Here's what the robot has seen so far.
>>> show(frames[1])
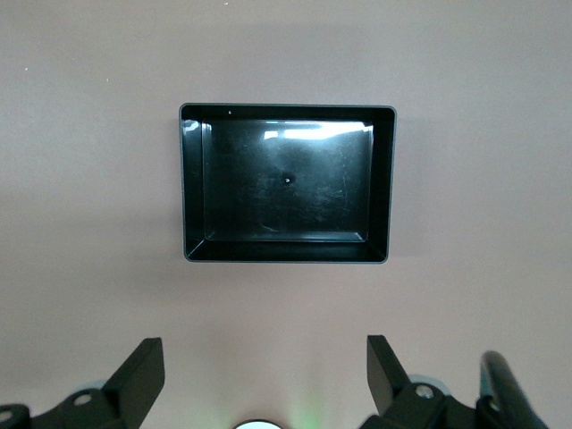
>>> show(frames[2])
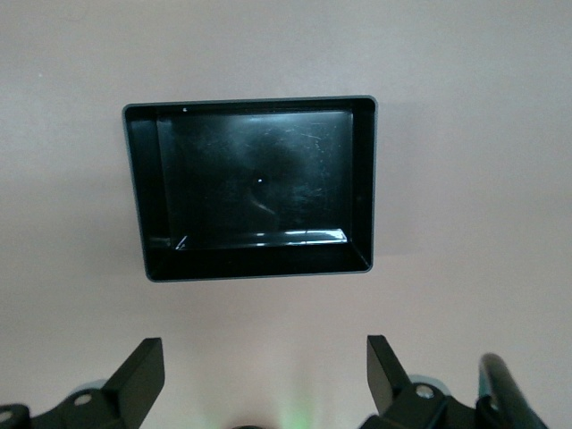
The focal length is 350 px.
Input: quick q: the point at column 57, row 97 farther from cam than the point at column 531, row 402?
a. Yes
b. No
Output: b
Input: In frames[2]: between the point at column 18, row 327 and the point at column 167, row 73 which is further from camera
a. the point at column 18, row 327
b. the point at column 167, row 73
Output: a
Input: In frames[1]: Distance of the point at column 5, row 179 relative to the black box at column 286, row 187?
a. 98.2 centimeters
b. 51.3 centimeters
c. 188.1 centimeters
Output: b
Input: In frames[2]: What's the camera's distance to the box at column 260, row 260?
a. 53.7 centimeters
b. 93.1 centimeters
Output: a
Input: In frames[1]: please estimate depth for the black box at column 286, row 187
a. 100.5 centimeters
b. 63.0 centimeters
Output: b
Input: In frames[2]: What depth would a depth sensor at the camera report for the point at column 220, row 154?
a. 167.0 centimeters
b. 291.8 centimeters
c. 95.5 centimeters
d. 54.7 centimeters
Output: d
